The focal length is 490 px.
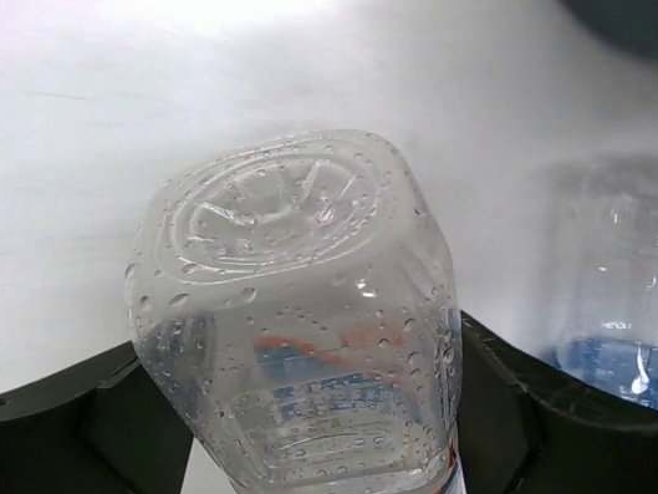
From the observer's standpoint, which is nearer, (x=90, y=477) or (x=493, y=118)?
(x=90, y=477)

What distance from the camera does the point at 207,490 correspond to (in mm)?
250

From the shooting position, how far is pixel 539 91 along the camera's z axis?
203 millimetres

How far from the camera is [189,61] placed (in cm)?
18.6

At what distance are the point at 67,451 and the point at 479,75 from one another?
0.623ft

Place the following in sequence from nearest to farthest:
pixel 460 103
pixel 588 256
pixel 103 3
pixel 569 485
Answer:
1. pixel 569 485
2. pixel 103 3
3. pixel 460 103
4. pixel 588 256

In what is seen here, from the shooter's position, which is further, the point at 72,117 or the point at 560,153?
the point at 560,153

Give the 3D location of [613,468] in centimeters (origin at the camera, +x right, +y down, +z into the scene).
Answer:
(3.2, 2.5, 5.2)

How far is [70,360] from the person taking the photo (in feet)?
0.718

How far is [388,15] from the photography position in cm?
18.8

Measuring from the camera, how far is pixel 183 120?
193mm

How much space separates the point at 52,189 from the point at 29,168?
0.011 m

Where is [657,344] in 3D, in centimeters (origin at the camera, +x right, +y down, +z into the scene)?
(17.6, 5.2, 25.2)

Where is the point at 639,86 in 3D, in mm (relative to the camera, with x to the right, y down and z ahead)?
(134, -69, 207)

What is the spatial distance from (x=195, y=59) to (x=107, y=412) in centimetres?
14.2

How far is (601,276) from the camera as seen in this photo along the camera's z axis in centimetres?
23.3

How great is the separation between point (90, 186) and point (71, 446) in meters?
0.144

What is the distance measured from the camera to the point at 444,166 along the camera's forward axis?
209 mm

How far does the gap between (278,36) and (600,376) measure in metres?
0.219

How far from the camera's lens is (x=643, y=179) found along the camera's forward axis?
8.69 inches

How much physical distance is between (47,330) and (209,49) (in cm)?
13.8

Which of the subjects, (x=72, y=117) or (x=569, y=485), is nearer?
(x=569, y=485)

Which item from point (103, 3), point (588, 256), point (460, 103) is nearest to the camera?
point (103, 3)
